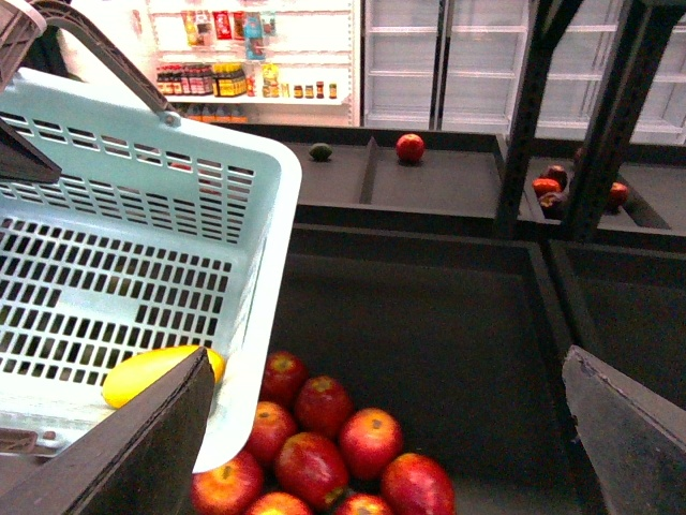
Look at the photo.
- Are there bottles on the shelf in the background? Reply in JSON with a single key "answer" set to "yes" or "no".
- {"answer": "yes"}
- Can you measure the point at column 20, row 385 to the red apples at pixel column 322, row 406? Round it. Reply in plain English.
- About 33 cm apart.
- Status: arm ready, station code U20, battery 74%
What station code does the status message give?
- The station code is U20.
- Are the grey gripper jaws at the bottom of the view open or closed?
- The gripper jaws are wide open.
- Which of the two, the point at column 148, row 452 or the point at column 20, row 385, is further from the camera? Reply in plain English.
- The point at column 20, row 385 sits farther back.
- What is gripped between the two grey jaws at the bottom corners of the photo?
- Nothing
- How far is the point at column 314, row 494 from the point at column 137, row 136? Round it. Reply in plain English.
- Approximately 40 cm.
